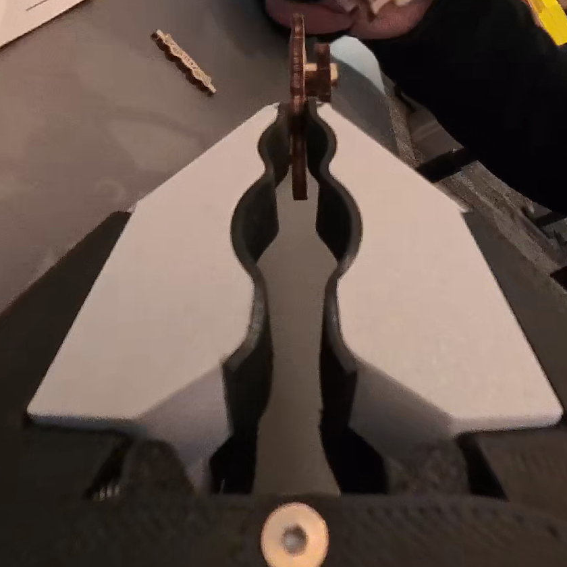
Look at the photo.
1. What depth would a depth sensor at the camera report for point (342, 281)?
1. 0.08 meters 2. 0.13 meters
1
2. What depth would a depth sensor at the camera report for point (380, 353)?
1. 0.11 meters 2. 0.07 meters 3. 0.16 meters
2
3. What depth would a depth sensor at the camera report for point (333, 426)?
1. 0.20 meters 2. 0.63 meters 3. 0.36 meters
1
4. What depth would a depth sensor at the camera report for point (29, 466)?
1. 0.18 meters 2. 0.11 meters 3. 0.07 meters
3
5. What depth would a depth sensor at the camera report for point (282, 148)?
1. 0.08 meters 2. 0.05 meters 3. 0.12 meters
3
6. What depth would a depth sensor at the camera report for point (185, 417)?
1. 0.04 meters 2. 0.14 meters 3. 0.27 meters 4. 0.07 meters
4
7. Depth estimate for point (53, 238), please.
1. 0.14 meters 2. 0.10 meters
1
